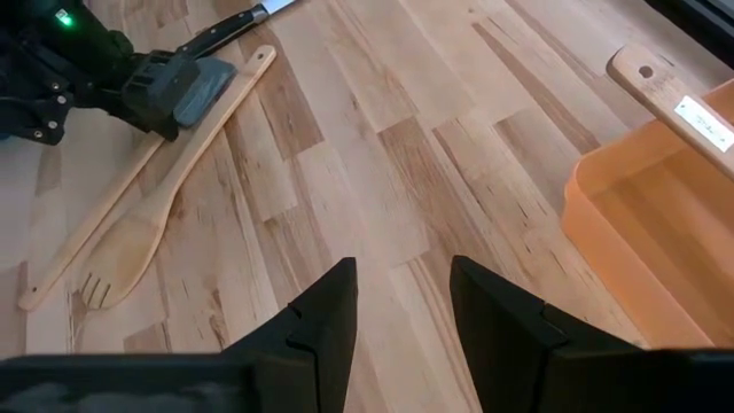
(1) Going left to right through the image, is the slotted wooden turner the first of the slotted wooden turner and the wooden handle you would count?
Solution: yes
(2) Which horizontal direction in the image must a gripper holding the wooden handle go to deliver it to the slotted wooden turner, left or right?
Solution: left
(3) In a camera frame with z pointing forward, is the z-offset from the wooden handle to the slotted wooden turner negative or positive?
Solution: positive
